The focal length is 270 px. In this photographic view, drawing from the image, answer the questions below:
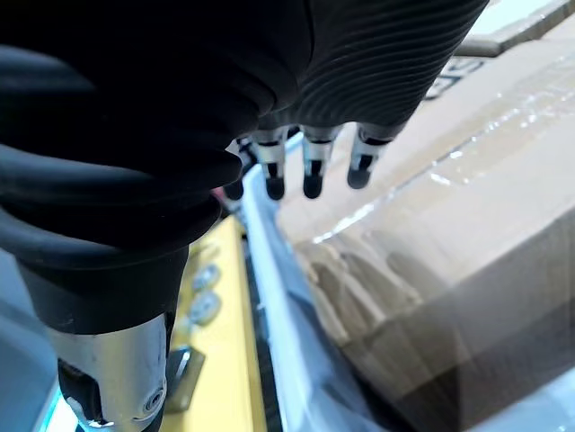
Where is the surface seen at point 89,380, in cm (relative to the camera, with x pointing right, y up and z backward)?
(-5.0, -4.0, -7.0)

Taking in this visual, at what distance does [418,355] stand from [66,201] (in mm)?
173

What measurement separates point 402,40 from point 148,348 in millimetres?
102

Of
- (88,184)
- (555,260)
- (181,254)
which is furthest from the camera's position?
(555,260)

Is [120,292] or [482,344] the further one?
[482,344]

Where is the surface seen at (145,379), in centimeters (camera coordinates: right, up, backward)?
(-4.0, -4.4, -7.8)

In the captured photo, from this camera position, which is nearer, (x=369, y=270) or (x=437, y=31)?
(x=437, y=31)

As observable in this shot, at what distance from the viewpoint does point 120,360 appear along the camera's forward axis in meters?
0.069

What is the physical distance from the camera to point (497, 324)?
148mm

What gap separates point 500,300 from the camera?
14.1cm

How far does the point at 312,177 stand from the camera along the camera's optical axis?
5.69 inches

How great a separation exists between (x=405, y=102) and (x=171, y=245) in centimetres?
8.3

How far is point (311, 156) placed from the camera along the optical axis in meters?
0.134

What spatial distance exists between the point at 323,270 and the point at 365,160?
0.251ft

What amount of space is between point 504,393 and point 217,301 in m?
0.592

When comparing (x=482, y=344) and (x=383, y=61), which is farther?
(x=482, y=344)

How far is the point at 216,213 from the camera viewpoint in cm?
6.9

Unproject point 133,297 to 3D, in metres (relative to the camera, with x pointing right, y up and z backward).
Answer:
(-0.034, -0.016, -0.061)

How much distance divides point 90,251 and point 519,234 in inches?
6.59

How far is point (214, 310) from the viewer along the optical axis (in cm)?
65.7

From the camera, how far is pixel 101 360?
6.7cm

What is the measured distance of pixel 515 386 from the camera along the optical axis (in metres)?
0.177

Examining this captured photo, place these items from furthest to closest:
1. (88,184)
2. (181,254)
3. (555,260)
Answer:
(555,260) → (181,254) → (88,184)
